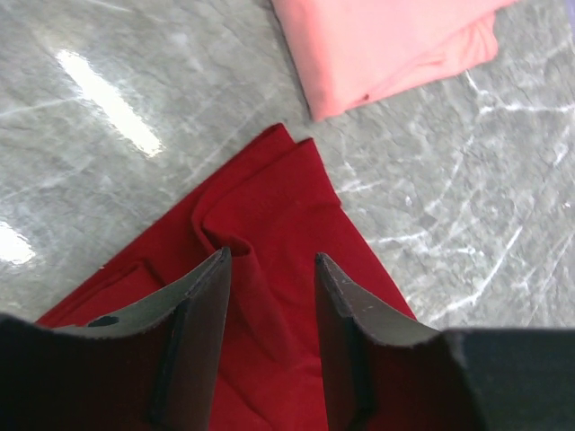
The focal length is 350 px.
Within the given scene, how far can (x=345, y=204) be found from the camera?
0.854 ft

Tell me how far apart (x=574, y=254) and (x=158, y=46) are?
20.27 inches

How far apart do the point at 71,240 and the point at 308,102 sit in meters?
0.158

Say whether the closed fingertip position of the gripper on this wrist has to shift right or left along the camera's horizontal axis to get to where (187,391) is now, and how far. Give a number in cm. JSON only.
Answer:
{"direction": "left", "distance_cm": 1.9}

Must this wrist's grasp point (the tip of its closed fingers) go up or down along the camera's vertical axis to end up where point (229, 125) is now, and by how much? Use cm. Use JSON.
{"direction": "up", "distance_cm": 7.4}

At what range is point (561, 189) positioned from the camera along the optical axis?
0.397 meters

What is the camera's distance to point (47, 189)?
0.175 metres

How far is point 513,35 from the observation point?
0.318m

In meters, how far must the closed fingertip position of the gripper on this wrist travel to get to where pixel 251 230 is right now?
0.077

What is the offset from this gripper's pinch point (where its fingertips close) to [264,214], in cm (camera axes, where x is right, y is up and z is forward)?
(-0.8, 2.0, 7.6)

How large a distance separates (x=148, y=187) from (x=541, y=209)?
406 mm

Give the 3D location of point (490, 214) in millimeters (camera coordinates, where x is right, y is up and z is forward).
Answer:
(202, 4, 344)

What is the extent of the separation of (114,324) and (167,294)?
0.023 meters

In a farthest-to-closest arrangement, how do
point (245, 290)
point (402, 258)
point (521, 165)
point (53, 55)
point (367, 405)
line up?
point (521, 165) > point (402, 258) > point (245, 290) > point (53, 55) > point (367, 405)

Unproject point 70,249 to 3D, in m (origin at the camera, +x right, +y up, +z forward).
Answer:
(-0.114, -0.017, 0.184)

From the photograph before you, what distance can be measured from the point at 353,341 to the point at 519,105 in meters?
0.371

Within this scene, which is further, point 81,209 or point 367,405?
point 81,209

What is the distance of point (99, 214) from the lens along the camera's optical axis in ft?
0.614

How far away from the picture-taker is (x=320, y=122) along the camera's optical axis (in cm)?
24.0

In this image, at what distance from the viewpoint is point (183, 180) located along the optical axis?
205mm

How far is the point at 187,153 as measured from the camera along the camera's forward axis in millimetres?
204

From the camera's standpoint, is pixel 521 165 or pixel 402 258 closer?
pixel 402 258

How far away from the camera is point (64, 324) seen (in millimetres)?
180

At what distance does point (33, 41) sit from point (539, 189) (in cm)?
45.0

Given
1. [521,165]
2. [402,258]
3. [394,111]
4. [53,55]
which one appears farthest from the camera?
[521,165]

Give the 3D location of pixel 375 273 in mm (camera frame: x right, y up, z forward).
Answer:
(70, -44, 276)

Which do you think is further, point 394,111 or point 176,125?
point 394,111
